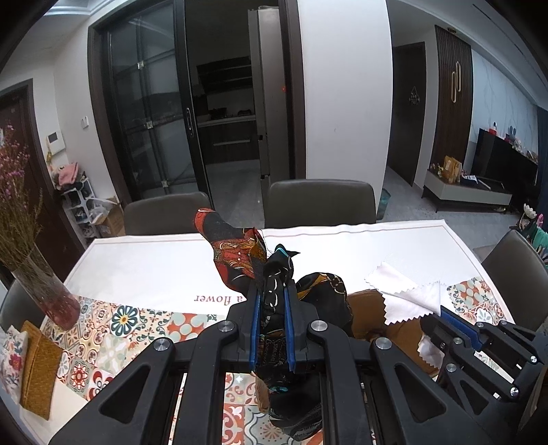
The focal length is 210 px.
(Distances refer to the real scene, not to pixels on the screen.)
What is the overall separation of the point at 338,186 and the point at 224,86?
3.260 metres

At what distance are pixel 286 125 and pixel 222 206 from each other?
121.2 centimetres

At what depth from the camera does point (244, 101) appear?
117.15 inches

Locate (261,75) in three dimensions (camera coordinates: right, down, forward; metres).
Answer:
(-0.071, -1.107, 1.175)

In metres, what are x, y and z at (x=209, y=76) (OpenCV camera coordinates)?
(-0.986, -2.490, 2.576)

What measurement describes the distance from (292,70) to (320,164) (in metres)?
0.651

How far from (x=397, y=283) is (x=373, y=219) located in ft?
1.923

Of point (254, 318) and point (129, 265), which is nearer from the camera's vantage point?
point (254, 318)

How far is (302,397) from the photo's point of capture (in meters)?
0.098

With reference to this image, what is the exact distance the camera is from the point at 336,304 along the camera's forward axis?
11.4 cm

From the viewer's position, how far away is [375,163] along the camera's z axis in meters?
1.310

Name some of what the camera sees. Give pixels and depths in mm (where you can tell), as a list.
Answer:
- mustard pouch [39, 370]
- table [154, 264]: 563 mm
- dark patterned scarf [236, 253]: 130 mm
- open cardboard box [370, 308]: 292 mm
- patterned tile-print runner [123, 322]: 397 mm

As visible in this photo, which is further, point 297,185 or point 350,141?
point 350,141

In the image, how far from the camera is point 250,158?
3292mm

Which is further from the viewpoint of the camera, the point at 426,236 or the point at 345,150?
the point at 345,150

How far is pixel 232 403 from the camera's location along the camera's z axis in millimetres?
271

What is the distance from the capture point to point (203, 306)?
444 millimetres

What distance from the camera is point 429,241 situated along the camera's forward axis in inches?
21.84
